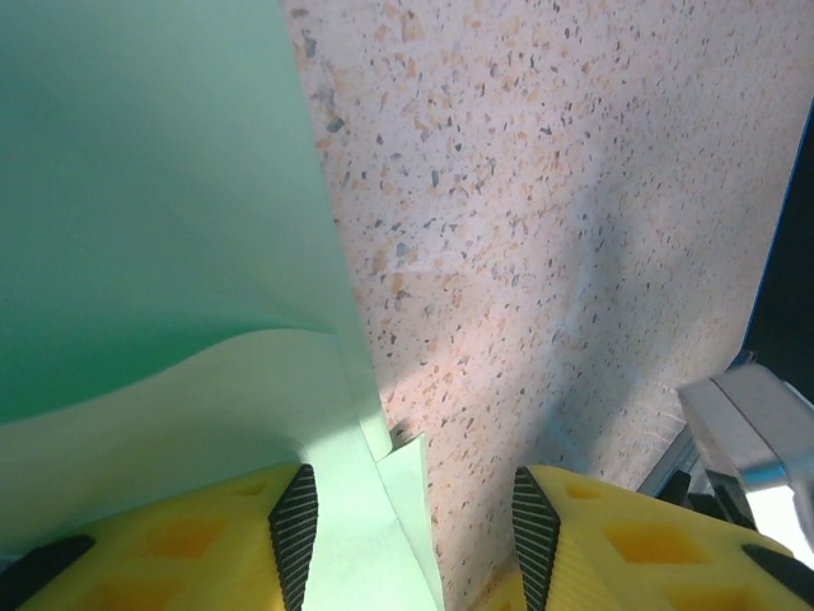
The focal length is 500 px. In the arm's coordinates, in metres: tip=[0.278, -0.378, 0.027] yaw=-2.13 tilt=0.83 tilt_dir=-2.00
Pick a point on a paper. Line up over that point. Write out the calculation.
Paper: pixel (261, 400)
Where the gripper would land: (360, 451)
Offset right in the picture: about -0.020 m
Offset up in the picture: about 0.021 m
Picture right, in the arm's axes = (cos(yaw), sin(yaw)) = (cos(-2.13), sin(-2.13)) = (-0.531, -0.848)
Picture up, in the arm's axes = (-sin(yaw), cos(yaw)) = (0.848, -0.531)
Move = offset right * picture right + offset up * picture up = -0.020 * (-0.531, -0.848) + 0.021 * (0.848, -0.531) = (0.028, 0.006) m
Goal = tip + move = (0.278, -0.378) + (0.028, 0.006) = (0.306, -0.372) m
Length of the move = sqrt(0.028^2 + 0.006^2) = 0.029 m
Lined up before the move (within 0.02 m)? 0.029 >= 0.02, so no
